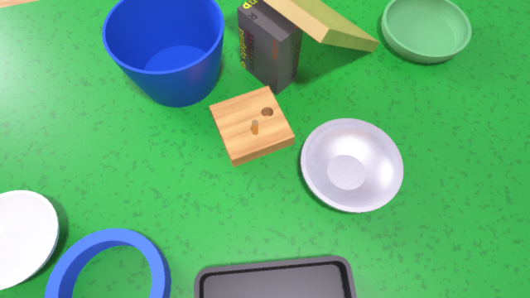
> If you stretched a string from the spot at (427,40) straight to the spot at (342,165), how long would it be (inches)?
8
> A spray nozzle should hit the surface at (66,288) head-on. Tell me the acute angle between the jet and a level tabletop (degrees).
0
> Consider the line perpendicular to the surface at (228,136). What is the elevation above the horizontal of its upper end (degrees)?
90
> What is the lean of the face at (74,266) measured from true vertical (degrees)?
1
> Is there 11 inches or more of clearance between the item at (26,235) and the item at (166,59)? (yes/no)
no
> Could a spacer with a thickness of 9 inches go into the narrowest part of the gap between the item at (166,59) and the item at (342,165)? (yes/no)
no
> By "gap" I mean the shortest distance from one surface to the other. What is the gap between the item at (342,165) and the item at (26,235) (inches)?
9
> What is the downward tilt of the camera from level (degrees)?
64
